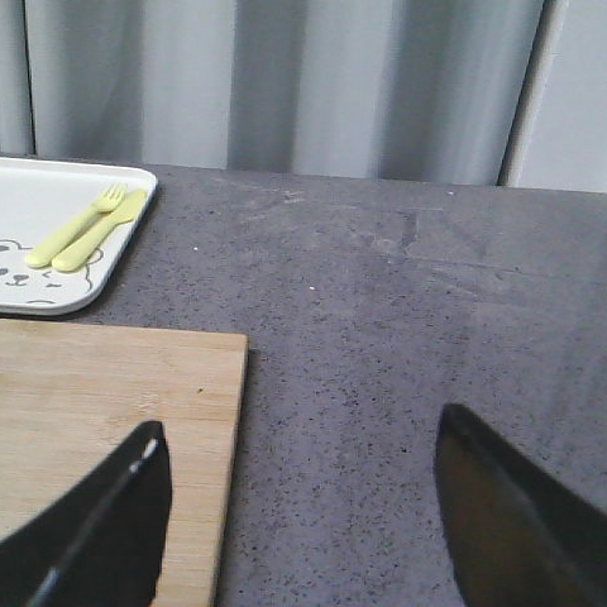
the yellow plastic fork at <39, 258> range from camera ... 50.9 cm.
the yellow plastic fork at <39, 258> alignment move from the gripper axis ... Left 21.4 cm; down 8.5 cm.
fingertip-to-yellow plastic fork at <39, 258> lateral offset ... Left 21.4 cm.
